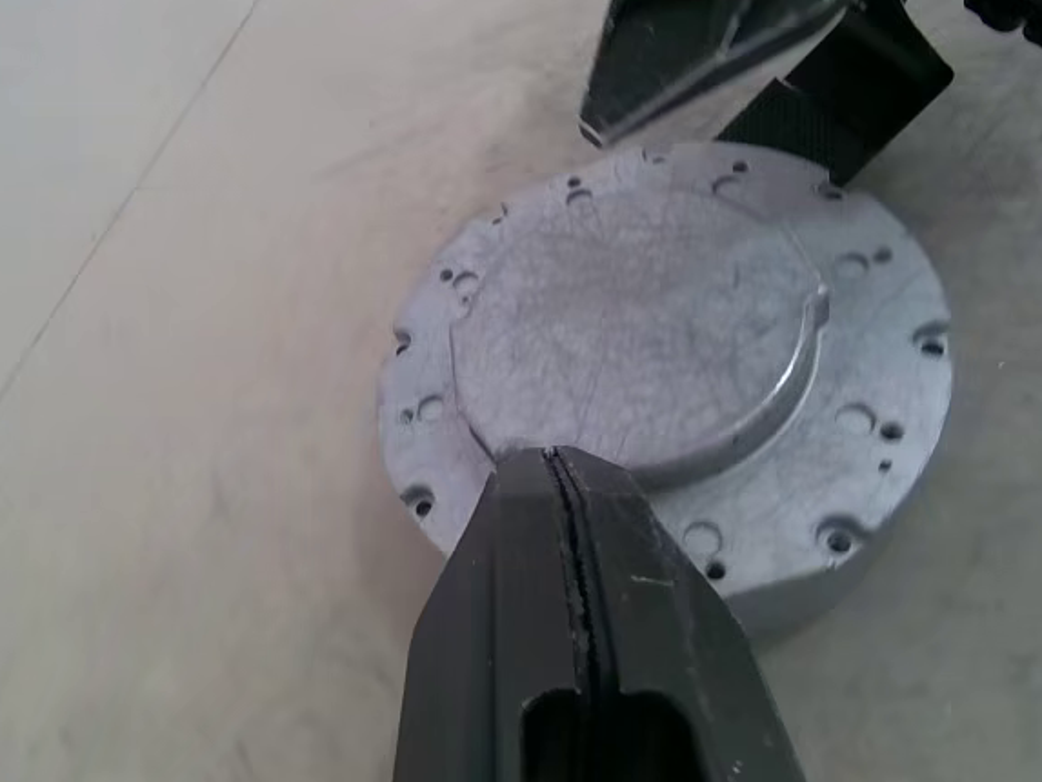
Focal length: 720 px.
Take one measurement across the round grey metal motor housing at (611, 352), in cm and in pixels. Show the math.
Actual size: about 9.7 cm
Edge pixels: (409, 300), (936, 437)
Apparent size = sqrt((936 - 409)^2 + (437 - 300)^2) = 545 px
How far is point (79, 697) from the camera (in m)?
0.169
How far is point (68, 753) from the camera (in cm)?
16.2
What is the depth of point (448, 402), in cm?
12.9
